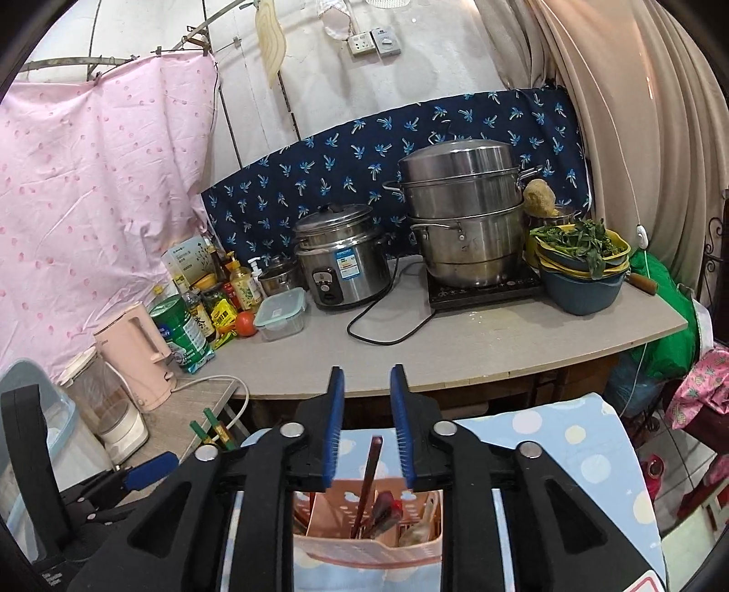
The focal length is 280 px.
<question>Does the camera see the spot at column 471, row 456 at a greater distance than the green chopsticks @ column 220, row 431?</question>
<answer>No.</answer>
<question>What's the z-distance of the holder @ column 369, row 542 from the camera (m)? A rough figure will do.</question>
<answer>Close to 0.17 metres.</answer>
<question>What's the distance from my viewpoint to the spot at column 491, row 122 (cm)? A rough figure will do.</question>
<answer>Somewhere near 70 centimetres.</answer>
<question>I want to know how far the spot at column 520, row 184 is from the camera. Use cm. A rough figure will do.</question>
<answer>The depth is 51 centimetres.</answer>
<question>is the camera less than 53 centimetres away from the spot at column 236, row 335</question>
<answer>No.</answer>
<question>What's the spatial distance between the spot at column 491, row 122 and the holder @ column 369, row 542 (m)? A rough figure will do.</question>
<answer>Somewhere around 1.03 metres.</answer>
